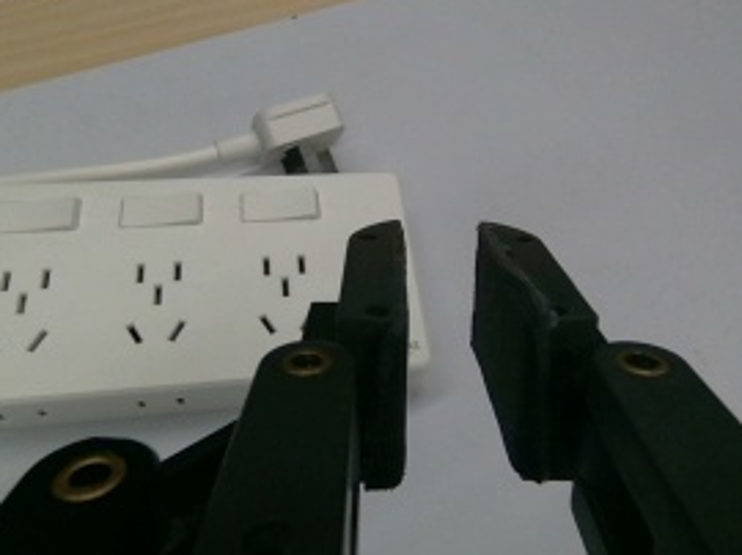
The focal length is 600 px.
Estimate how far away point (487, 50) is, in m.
0.327
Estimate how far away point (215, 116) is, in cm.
28.1
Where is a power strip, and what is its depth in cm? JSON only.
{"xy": [31, 303], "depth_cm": 19.9}
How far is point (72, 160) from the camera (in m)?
0.259
